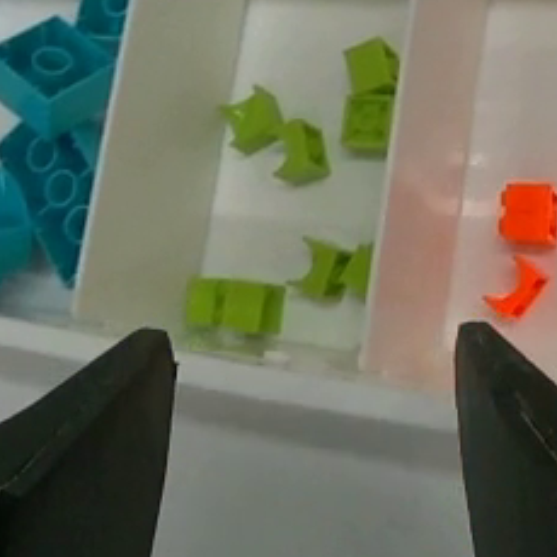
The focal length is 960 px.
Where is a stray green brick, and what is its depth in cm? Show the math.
Location: (306, 165)
Edge pixels: (299, 186), (310, 124)
Apparent span = sqrt((310 - 299)^2 + (186 - 124)^2) = 63 px
True span: about 2.0 cm
Distance = focal length * true span / apparent span = 960 * 2.0 / 63 = 30.5 cm
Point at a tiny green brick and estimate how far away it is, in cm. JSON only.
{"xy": [371, 112], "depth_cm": 29.4}
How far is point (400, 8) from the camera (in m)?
0.31
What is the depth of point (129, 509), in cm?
11.7
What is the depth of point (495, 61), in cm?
29.6
